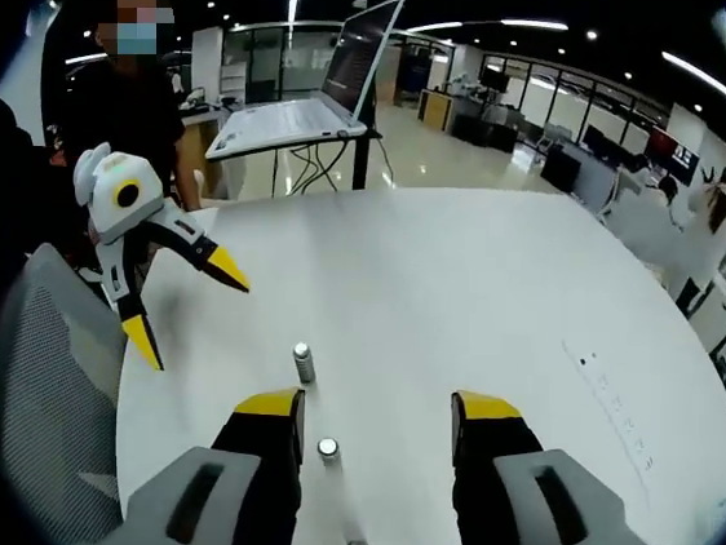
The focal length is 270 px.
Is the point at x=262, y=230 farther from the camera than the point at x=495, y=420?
Yes

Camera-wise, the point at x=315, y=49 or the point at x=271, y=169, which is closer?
point at x=271, y=169

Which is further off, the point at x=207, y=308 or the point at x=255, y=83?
point at x=255, y=83

